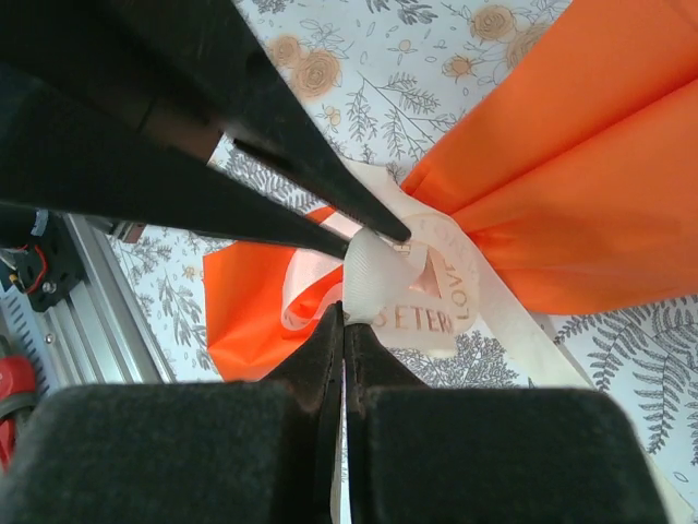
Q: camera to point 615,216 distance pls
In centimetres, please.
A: That's 19.4 cm.
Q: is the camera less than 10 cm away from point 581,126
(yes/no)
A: no
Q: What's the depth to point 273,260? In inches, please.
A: Somewhere near 10.5 in.
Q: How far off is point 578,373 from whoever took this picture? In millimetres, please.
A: It's about 257 mm away.
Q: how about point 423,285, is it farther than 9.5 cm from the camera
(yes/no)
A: yes
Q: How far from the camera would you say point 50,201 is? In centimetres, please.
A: I'd estimate 7.8 cm.
